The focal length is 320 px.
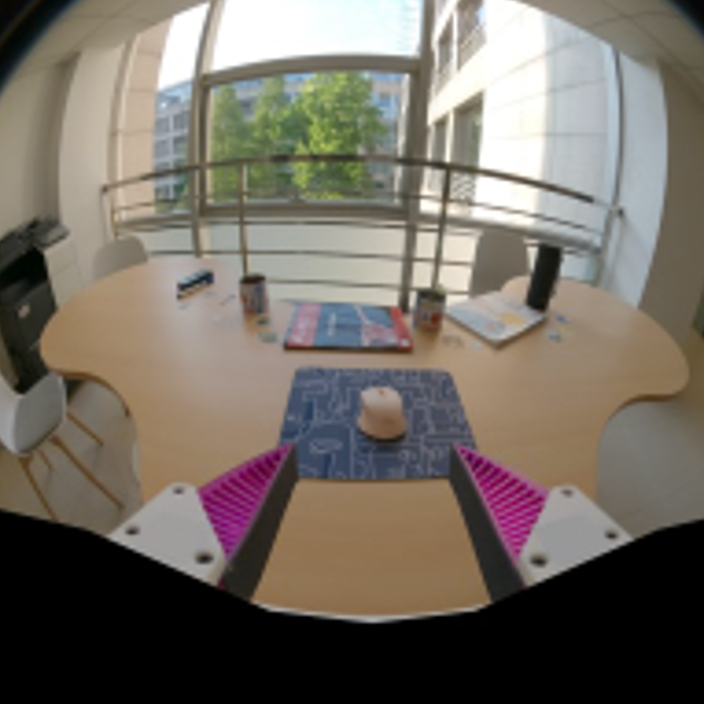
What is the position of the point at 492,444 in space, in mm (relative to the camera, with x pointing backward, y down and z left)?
(-472, 152, -223)

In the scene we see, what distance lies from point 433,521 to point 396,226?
1894 millimetres

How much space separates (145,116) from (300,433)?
2.856m

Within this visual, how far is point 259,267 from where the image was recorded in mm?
2203

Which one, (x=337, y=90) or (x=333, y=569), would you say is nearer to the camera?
(x=333, y=569)

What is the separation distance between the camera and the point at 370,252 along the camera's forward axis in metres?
2.086

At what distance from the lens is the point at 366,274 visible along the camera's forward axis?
7.105 ft

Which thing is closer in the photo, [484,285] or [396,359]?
[396,359]

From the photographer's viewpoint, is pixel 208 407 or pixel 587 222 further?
pixel 587 222

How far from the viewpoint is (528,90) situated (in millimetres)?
1566

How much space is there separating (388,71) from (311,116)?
587 mm

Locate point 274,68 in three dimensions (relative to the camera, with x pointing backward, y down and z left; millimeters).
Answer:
(-1437, -1844, 559)

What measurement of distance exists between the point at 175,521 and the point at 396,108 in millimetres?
2194

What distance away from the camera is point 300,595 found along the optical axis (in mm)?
280

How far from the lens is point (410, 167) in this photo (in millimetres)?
1759

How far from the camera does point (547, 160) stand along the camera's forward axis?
1896 mm

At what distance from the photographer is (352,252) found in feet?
6.867

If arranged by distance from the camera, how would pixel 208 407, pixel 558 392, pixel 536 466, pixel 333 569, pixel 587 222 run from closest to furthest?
pixel 333 569
pixel 536 466
pixel 208 407
pixel 558 392
pixel 587 222

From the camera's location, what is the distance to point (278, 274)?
222.2 centimetres

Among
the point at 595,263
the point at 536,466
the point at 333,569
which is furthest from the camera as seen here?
the point at 595,263

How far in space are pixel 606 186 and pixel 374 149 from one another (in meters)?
1.816

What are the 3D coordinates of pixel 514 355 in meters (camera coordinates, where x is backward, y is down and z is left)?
(-0.681, 0.013, -0.374)

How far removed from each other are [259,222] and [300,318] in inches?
60.63
